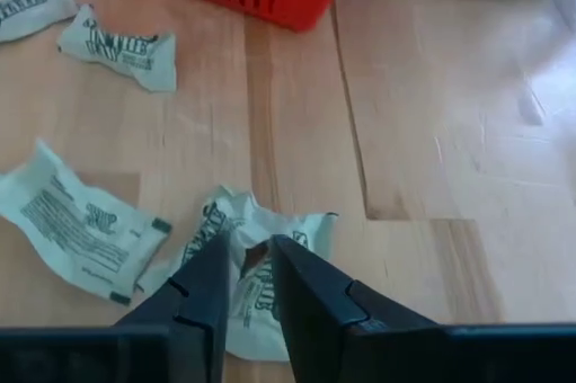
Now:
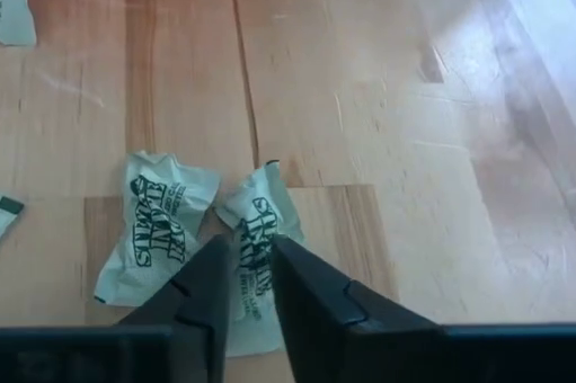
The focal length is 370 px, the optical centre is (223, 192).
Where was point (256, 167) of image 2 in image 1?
[365, 203]
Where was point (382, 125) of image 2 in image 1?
[481, 165]
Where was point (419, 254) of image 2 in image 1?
[525, 288]
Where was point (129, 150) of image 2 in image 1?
[253, 184]
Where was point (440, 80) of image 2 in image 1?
[539, 123]
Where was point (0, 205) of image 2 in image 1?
[153, 225]
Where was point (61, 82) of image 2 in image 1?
[196, 123]
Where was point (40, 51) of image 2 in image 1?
[178, 97]
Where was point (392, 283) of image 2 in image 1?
[498, 314]
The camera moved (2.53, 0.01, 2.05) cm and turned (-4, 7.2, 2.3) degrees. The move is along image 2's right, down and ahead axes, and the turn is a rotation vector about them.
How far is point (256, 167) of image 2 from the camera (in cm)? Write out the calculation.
Match in image 1: (365, 203)
Lens distortion: small
With the camera's turn undone = (365, 203) rotated by (4, -7.2, -2.3) degrees = (314, 173)
Disparity in x = 314 - 256 = 58 px
Pixels from centre = 314 - 223 = 91 px
Depth = (focal length * move right - pixels from centre * move ahead) / disparity = (370 * 2.53 - 91 * 2.05) / 58 = (936.1 - 186.55) / 58 = 749.55 / 58 = 12.9 cm
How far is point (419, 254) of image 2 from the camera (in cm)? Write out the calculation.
Match in image 1: (525, 288)
Lens distortion: small
With the camera's turn undone = (525, 288) rotated by (4, -7.2, -2.3) degrees = (454, 244)
Disparity in x = 454 - 419 = 35 px
Pixels from centre = 454 - 223 = 231 px
Depth = (focal length * move right - pixels from centre * move ahead) / disparity = (370 * 2.53 - 231 * 2.05) / 35 = (936.1 - 473.55) / 35 = 462.55 / 35 = 13.2 cm
